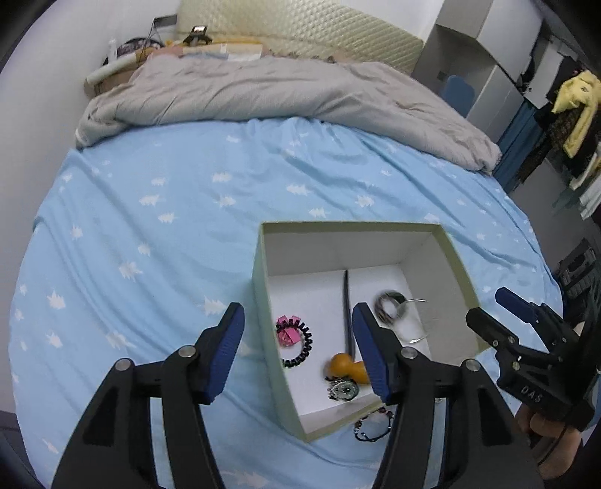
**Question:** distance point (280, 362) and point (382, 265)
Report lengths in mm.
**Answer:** Around 245 mm.

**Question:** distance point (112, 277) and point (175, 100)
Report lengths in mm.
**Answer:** Around 425 mm.

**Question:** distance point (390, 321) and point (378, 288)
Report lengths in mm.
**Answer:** Around 51 mm.

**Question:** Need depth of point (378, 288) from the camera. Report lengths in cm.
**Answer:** Around 31.2 cm.

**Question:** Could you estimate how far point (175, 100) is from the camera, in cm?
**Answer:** Around 40.4 cm.

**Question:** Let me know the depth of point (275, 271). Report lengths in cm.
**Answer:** Around 27.3 cm.

